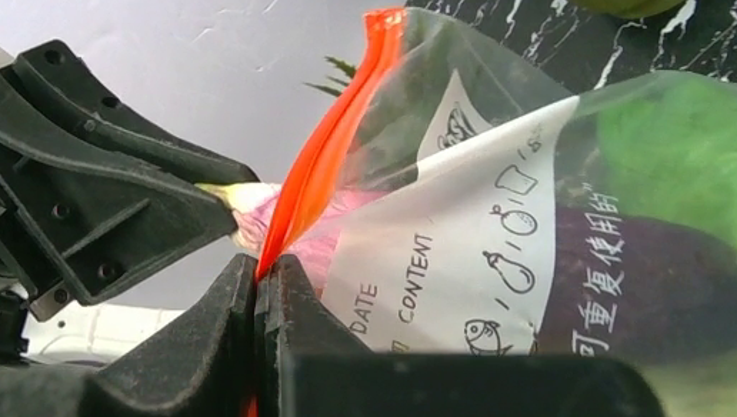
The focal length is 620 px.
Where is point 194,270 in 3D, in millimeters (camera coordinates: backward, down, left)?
(-847, 87, 244)

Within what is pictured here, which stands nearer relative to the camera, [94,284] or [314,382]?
[314,382]

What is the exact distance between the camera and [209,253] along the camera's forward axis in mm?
845

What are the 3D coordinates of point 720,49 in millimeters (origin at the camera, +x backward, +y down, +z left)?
(-430, -105, -228)

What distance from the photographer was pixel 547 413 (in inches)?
1.34

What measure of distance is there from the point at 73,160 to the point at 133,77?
0.545 meters

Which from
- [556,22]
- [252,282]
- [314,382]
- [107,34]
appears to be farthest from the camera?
[107,34]

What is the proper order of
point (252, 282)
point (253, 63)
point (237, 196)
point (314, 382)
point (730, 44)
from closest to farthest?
point (314, 382) → point (252, 282) → point (237, 196) → point (730, 44) → point (253, 63)

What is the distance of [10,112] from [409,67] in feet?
0.493

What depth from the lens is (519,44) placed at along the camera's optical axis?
587 millimetres

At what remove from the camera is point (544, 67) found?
1.814ft

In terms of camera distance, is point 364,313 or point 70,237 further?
point 70,237

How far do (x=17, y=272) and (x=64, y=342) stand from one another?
0.348m

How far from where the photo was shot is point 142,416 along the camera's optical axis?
0.042 m

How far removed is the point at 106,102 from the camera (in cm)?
24.1

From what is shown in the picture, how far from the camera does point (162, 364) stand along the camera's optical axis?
3.06 inches

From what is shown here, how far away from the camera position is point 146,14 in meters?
0.687

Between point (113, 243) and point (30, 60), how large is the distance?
8.2 cm

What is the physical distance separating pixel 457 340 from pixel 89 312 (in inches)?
19.01

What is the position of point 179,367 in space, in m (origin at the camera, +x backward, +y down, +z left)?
(-0.077, 0.020, 0.024)

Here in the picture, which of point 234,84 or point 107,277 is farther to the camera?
point 234,84

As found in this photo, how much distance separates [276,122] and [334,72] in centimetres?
10.1

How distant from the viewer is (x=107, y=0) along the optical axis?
66.4cm
